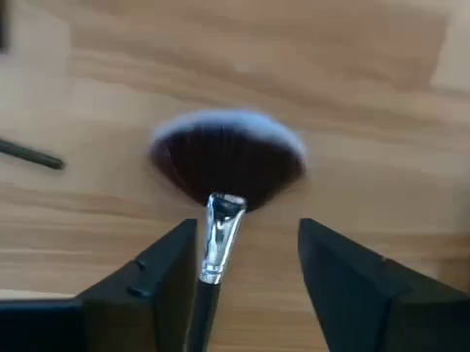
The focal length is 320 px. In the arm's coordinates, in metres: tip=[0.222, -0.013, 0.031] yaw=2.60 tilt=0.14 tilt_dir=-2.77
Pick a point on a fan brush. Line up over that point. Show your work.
Fan brush: pixel (225, 171)
Spot straight below the gripper: (240, 198)
Error right in the image ≈ -0.006 m
Error up in the image ≈ 0.013 m
Image right, in the arm's axes = (cos(yaw), sin(yaw)) = (cos(2.60), sin(2.60)) = (-0.857, 0.516)
Image up, in the arm's axes = (-sin(yaw), cos(yaw)) = (-0.516, -0.857)
Move = error right × image right + error up × image up = -0.006 × (-0.857, 0.516) + 0.013 × (-0.516, -0.857) = (-0.002, -0.014) m
New position = tip + move = (0.222, -0.013) + (-0.002, -0.014) = (0.220, -0.027) m
Distance to move = √((-0.002)² + (-0.014)²) = 0.014 m
Already lined up (within 0.02 m)? 0.014 < 0.02, so yes
